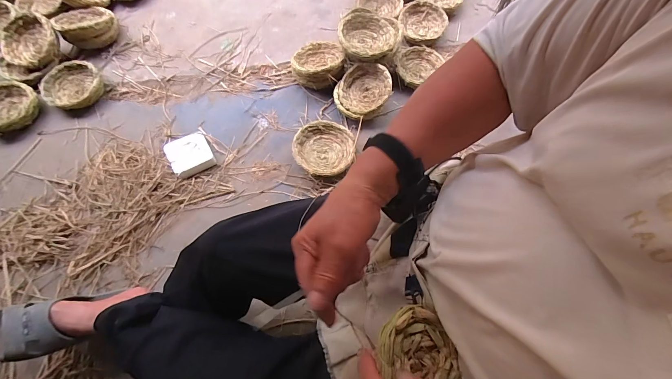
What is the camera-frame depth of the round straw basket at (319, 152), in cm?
95.2
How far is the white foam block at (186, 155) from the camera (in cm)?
96.4
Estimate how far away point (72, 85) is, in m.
1.014
